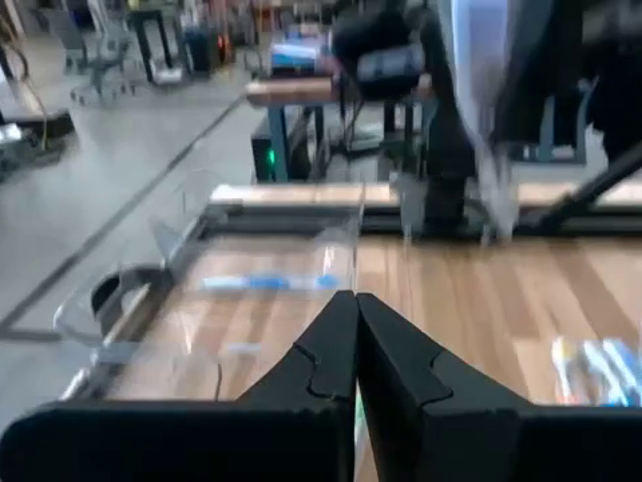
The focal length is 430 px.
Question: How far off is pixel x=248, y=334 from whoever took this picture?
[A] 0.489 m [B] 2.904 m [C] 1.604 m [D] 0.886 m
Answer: [A] 0.489 m

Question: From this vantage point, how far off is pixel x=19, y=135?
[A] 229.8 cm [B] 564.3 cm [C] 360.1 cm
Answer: [C] 360.1 cm

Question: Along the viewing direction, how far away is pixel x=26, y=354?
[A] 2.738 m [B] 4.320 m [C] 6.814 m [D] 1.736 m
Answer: [D] 1.736 m

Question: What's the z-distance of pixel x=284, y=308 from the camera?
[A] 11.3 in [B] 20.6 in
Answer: [B] 20.6 in

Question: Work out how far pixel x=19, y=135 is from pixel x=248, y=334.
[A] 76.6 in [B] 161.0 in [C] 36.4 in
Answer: [B] 161.0 in

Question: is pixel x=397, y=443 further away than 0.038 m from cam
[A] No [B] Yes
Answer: [B] Yes

